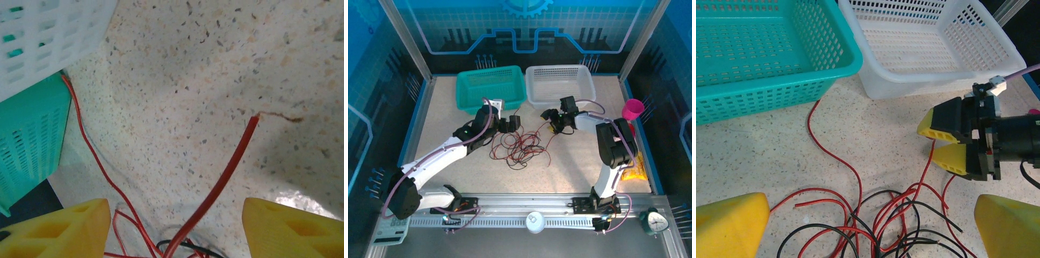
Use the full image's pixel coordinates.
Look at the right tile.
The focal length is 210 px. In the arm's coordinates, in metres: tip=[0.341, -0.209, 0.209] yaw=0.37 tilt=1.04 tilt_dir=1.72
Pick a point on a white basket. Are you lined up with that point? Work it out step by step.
White basket: pixel (911, 81)
Spot straight below the gripper: (816, 232)
Error right in the image: about 0.088 m
Error up in the image: about 0.180 m
Image right, in the arm's axes = (cos(yaw), sin(yaw)) = (cos(0.37), sin(0.37)) = (0.932, 0.362)
Image up, in the arm's axes = (-sin(yaw), cos(yaw)) = (-0.362, 0.932)
Move = error right * image right + error up * image up = 0.088 * (0.932, 0.362) + 0.180 * (-0.362, 0.932) = (0.017, 0.200) m
Target = tip + move = (0.341, -0.209) + (0.017, 0.200) = (0.358, -0.009) m
Distance to move = sqrt(0.017^2 + 0.200^2) = 0.201 m
Lined up (within 0.02 m)? 0.201 >= 0.02, so no
